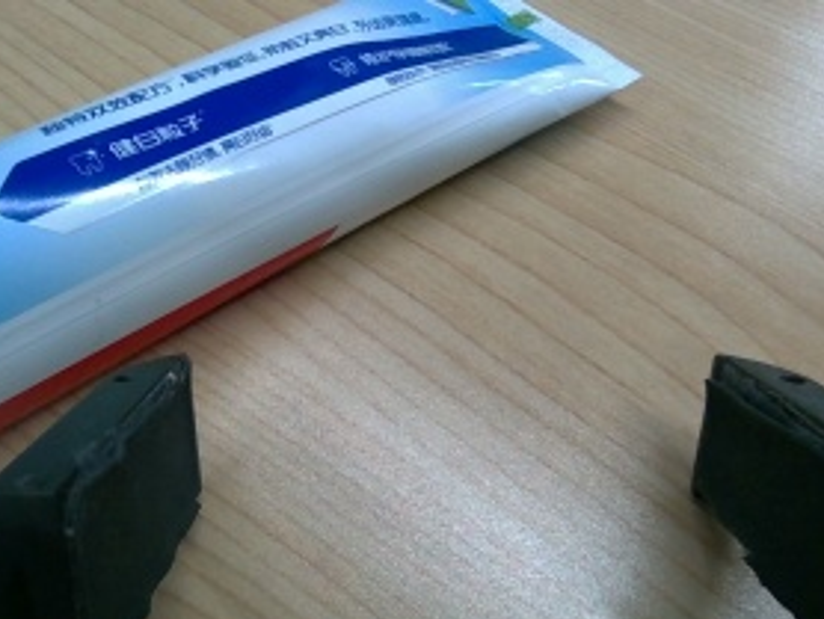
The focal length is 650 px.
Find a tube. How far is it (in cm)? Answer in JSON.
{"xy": [208, 164], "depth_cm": 10.1}
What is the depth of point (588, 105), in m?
0.136
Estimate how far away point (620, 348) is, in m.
0.116
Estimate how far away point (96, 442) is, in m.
0.065
